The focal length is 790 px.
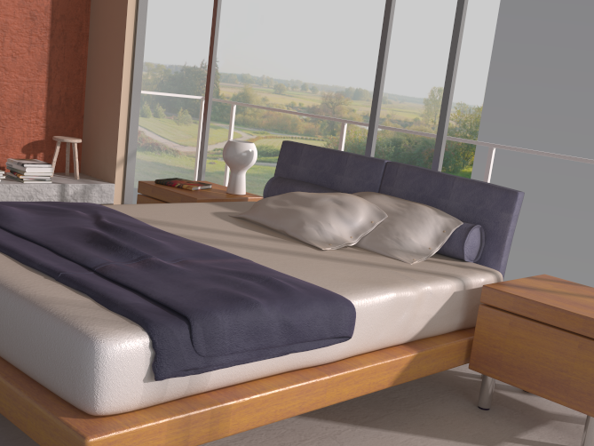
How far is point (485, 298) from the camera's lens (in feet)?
11.1

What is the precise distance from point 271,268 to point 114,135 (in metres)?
4.07

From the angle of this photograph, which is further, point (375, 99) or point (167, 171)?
point (167, 171)

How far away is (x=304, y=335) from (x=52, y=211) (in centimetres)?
157

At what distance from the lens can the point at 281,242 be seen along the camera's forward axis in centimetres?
374

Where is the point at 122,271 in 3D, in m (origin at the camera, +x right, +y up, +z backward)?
(-0.61, -0.17, -2.75)

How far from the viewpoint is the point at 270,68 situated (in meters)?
23.5

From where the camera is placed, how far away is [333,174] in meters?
4.63

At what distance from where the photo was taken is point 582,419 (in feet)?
11.5

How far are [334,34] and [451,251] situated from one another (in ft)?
67.0

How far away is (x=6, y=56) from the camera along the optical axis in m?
6.60

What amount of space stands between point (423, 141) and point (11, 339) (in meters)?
22.5

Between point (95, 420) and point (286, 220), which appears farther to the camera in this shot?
point (286, 220)

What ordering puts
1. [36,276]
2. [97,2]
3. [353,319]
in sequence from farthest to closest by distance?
1. [97,2]
2. [353,319]
3. [36,276]

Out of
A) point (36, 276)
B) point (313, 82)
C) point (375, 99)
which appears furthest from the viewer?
point (313, 82)

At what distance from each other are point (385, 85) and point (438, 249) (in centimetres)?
2065

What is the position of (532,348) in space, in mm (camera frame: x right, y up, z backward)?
(978, -522, -3233)

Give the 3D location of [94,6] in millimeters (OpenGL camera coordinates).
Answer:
(-1761, 1880, -6985)

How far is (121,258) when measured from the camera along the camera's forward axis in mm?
2934

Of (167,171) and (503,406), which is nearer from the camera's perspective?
(503,406)

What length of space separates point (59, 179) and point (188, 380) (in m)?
4.70

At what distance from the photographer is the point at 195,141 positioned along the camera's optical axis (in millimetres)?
23671

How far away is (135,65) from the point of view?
6763 mm
